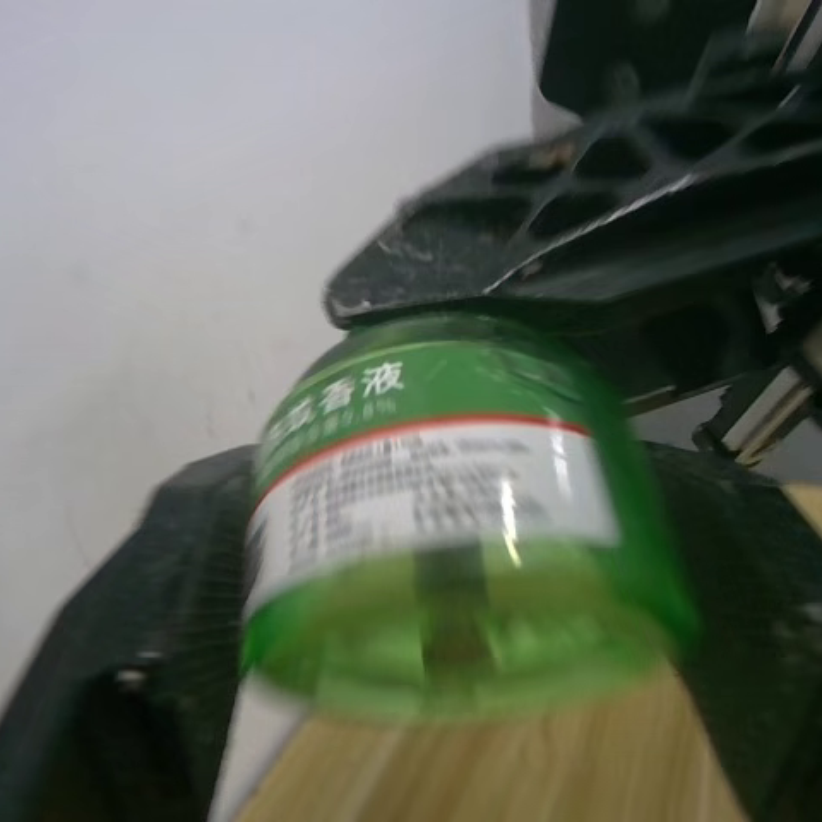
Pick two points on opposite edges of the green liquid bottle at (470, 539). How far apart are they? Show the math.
True size ≈ 4.7 cm
Edges: (470, 315), (470, 716)
Size in pixels = 716 - 315 = 401 px
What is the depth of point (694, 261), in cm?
7.4
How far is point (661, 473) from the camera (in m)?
0.070
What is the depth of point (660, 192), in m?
0.074
